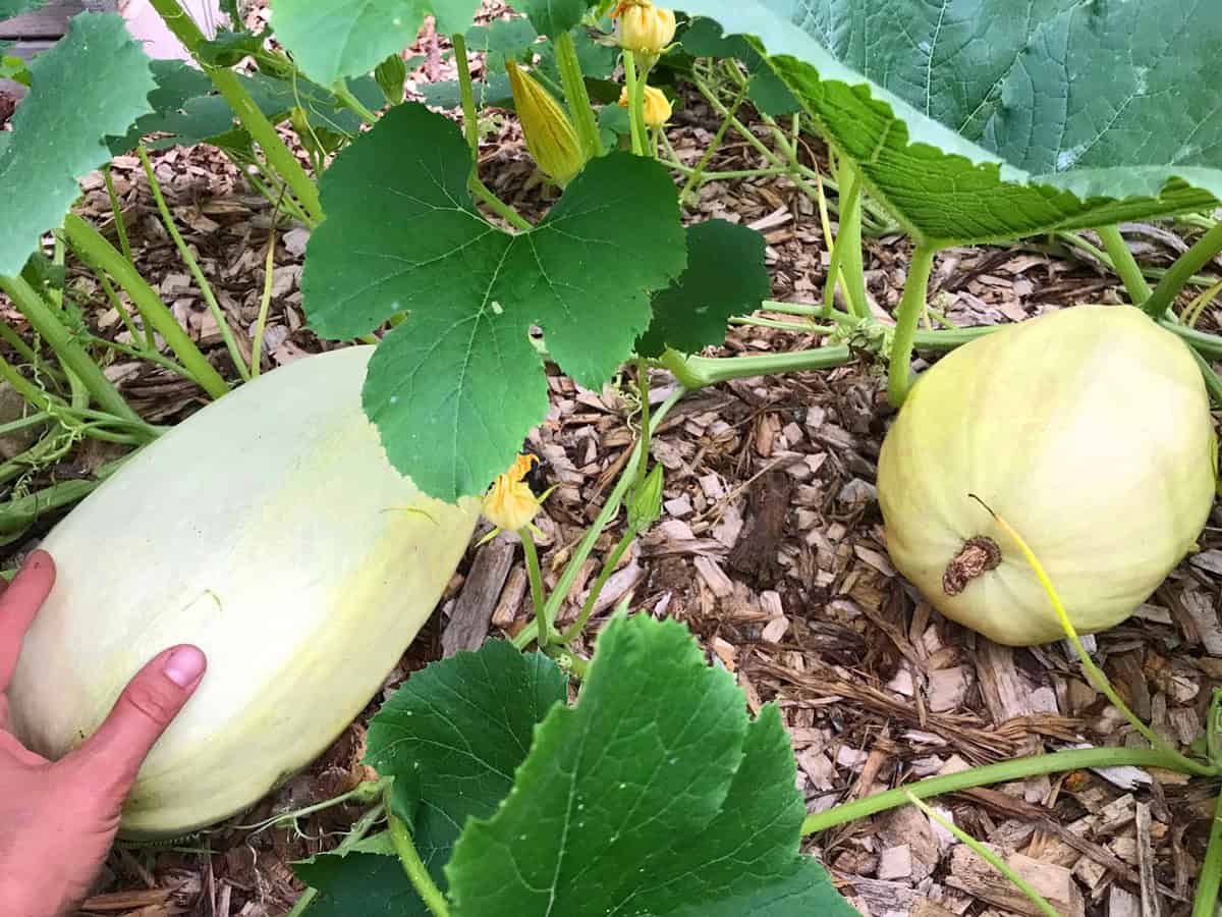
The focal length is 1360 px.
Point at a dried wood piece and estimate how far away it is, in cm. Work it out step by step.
Location: (479, 595)
Opposite edges: (451, 655), (507, 532)
Size in pixels = √((507 − 451)² + (655 − 532)²) = 135 px
Real size ≈ 7.8 cm
Distance from the camera = focal length × real size ÷ size in pixels = 1360 × 7.8 ÷ 135 = 78.6 cm
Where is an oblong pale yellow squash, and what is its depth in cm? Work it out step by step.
Location: (240, 589)
Opposite edges: (61, 754), (369, 347)
Size in pixels = √((369 − 61)² + (754 − 347)²) = 510 px
Real size ≈ 25.7 cm
Distance from the camera = focal length × real size ÷ size in pixels = 1360 × 25.7 ÷ 510 = 68.5 cm
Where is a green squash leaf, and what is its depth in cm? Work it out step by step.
Location: (478, 292)
Opposite edges: (317, 329), (683, 245)
Size in pixels = √((683 − 317)² + (329 − 245)²) = 376 px
Real size ≈ 16.2 cm
Distance from the camera = focal length × real size ÷ size in pixels = 1360 × 16.2 ÷ 376 = 58.6 cm
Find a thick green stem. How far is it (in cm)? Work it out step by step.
Location: (989, 777)
Opposite edges: (801, 825), (1172, 759)
Size in pixels = √((1172 − 801)² + (825 − 759)²) = 377 px
Real size ≈ 18.8 cm
Distance from the camera = focal length × real size ÷ size in pixels = 1360 × 18.8 ÷ 377 = 67.8 cm
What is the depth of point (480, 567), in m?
0.795
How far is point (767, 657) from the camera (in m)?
0.750
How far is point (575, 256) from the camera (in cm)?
58.9
